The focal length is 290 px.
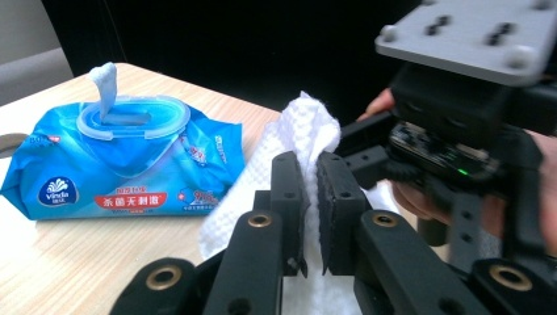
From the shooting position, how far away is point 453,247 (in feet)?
0.369

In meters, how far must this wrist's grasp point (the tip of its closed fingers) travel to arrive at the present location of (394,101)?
0.056

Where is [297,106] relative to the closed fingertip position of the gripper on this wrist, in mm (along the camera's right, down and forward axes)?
(-1, -32, 24)

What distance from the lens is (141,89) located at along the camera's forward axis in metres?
0.461

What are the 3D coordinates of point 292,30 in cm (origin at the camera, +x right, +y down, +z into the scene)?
(4.0, -38.4, 85.8)

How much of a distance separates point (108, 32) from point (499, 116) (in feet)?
5.032

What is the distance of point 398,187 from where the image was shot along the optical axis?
0.542 feet

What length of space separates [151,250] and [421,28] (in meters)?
0.263

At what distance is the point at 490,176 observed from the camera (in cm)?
11.9

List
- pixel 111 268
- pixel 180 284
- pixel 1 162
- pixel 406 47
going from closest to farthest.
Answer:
1. pixel 180 284
2. pixel 406 47
3. pixel 111 268
4. pixel 1 162

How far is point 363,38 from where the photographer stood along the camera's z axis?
2.510 ft

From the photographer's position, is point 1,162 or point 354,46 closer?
point 1,162

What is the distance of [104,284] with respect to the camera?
23.1 cm

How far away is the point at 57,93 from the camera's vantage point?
1.396 feet

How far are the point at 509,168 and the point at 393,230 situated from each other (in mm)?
92

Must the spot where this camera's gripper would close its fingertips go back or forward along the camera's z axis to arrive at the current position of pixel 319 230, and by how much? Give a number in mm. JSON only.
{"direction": "back", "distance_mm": 26}

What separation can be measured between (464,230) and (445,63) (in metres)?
0.066

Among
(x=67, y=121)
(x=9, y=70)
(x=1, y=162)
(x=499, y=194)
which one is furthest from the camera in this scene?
(x=9, y=70)

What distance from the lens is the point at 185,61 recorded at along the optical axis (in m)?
1.157

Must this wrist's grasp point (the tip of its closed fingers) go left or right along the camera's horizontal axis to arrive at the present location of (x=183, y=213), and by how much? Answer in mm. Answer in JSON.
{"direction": "left", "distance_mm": 103}

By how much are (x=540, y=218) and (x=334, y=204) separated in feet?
0.288

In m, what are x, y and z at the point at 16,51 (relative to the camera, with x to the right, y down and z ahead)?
(-1.185, -0.479, 1.280)

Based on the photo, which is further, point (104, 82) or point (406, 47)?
point (104, 82)

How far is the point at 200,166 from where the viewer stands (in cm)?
28.4

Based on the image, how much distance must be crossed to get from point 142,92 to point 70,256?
0.941 ft

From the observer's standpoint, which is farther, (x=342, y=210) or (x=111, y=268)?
(x=111, y=268)

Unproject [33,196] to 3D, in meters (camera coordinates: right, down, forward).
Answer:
(-0.216, 0.034, 0.249)
